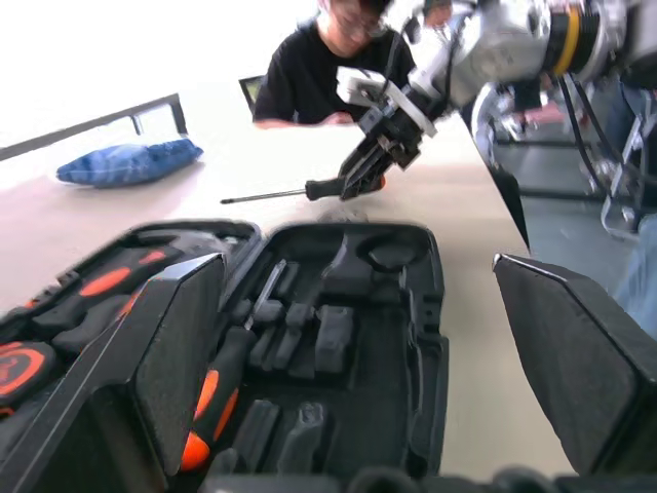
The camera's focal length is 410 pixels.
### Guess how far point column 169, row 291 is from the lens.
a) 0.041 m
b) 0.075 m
b)

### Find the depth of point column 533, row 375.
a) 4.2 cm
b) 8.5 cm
b)

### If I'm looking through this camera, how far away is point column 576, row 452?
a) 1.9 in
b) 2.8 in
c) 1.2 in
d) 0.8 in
b)

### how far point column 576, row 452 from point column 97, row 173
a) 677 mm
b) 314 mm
a)

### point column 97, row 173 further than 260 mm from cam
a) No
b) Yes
b)

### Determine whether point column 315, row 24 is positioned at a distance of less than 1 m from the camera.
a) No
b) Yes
b)

